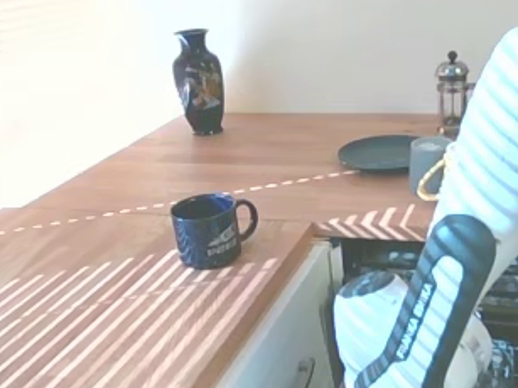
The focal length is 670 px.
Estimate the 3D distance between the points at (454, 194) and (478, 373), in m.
0.202
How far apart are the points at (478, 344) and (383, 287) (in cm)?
11.9
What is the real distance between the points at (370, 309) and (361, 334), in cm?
3.1
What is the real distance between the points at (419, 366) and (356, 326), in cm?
12.3
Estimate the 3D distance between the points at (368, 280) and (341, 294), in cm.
3.5
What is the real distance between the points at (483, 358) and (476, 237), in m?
0.190
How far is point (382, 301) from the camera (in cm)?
73.6
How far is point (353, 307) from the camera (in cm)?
74.1
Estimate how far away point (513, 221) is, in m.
0.594
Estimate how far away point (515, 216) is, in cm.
59.5
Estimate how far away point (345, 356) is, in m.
0.763
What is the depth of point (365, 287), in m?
0.752
